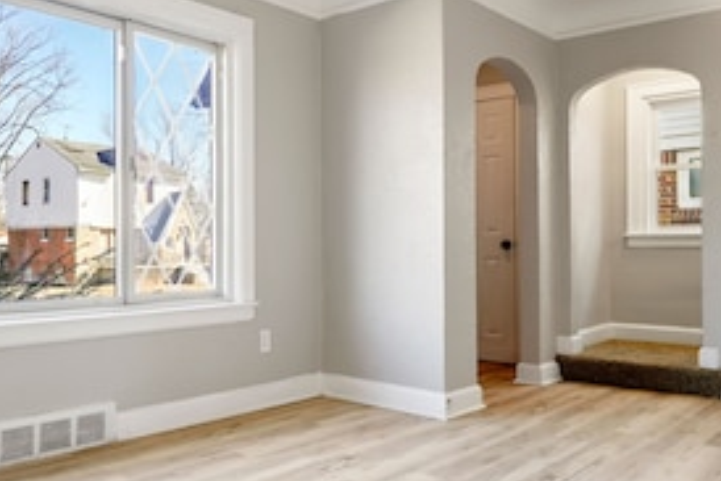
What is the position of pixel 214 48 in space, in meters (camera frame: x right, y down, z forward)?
(-0.84, -1.09, 3.92)

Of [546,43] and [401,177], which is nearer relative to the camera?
[401,177]

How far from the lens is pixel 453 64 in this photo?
409 centimetres

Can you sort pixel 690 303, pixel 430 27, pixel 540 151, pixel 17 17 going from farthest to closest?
pixel 690 303, pixel 540 151, pixel 430 27, pixel 17 17

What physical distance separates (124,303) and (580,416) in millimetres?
2529

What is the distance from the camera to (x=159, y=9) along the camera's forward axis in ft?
11.3

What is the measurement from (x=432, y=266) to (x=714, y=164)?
2.03 metres

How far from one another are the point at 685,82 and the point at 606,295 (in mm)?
1840

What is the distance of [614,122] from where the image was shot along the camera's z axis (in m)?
6.54

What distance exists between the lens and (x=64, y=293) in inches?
126

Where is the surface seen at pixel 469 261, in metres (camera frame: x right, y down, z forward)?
(0.58, 0.11, 4.25)

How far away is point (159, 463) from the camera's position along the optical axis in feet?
9.80

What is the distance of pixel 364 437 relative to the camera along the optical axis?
3558 mm

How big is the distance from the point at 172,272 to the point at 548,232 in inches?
105

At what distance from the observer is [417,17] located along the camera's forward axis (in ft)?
13.3

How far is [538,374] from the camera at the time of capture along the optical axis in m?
5.04

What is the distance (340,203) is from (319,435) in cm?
144

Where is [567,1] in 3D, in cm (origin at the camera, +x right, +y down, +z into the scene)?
(133, -162, 506)

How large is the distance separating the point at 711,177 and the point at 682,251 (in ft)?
5.00

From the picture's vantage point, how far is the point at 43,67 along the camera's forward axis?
3084mm

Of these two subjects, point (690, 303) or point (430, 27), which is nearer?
point (430, 27)

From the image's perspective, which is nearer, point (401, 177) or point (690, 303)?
point (401, 177)

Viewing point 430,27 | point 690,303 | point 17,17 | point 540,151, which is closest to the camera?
point 17,17
